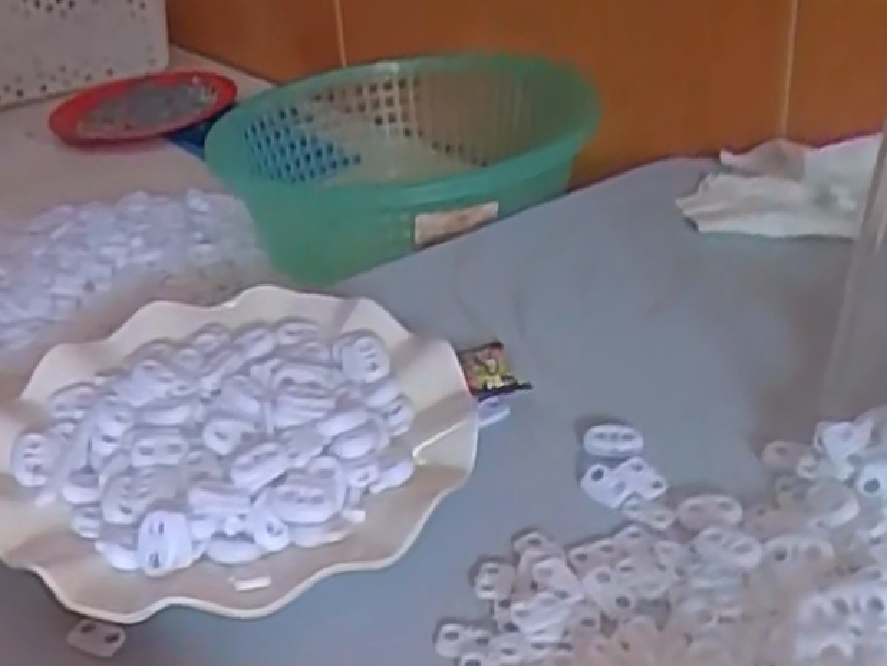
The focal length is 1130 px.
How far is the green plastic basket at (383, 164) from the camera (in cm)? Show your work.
Endpoints: (247, 210), (585, 77)
Physical size ~ 22.0 cm
Size in the image = sqrt((585 - 247)**2 + (210 - 77)**2) = 363 px
Depth = focal length * physical size / size in the image = 1130 * 22.0 / 363 = 68.5 cm
